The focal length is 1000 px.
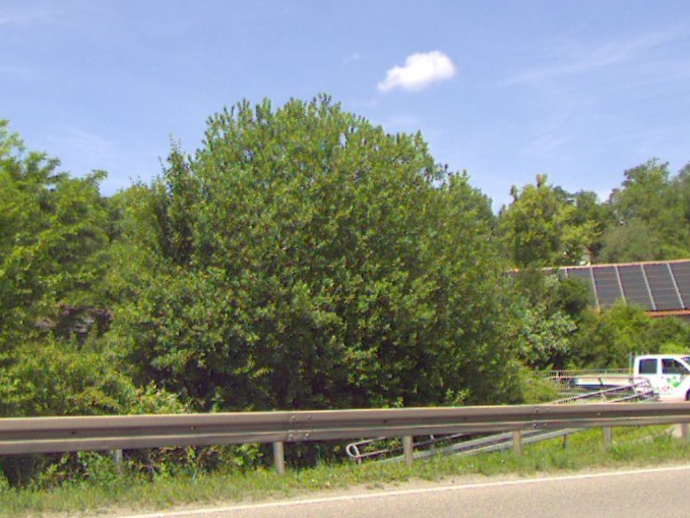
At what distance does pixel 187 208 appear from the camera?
20.8 meters

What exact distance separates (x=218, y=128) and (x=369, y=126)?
3485 millimetres

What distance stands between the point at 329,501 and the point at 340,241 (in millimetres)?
13334

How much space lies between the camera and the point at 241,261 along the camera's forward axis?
69.9ft

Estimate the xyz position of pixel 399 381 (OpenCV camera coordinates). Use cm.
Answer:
(117, 266, 2329)

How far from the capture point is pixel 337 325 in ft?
71.8

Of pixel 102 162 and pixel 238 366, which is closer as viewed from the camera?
pixel 238 366

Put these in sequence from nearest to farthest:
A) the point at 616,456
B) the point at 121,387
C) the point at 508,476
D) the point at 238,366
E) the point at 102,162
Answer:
1. the point at 508,476
2. the point at 616,456
3. the point at 121,387
4. the point at 238,366
5. the point at 102,162

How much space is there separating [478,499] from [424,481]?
42.1 inches

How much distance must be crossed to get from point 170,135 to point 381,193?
5102 mm

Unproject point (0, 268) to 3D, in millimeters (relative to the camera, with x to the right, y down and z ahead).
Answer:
(-4065, 78, 11389)

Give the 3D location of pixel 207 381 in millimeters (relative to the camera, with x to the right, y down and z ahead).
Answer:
(-2894, 2449, 20862)

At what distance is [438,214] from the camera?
22.8m

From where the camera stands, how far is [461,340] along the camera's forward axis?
76.4 feet

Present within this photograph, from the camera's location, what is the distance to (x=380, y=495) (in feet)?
31.2

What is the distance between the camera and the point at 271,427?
1041cm

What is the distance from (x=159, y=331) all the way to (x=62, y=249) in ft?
48.6

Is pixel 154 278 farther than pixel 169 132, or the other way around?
pixel 169 132

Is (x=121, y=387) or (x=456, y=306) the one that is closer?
(x=121, y=387)

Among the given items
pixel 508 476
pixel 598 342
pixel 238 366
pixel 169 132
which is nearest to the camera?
pixel 508 476

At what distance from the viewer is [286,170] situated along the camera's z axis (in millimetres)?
22608

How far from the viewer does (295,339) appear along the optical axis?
68.6ft

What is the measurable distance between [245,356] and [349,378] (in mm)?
3100
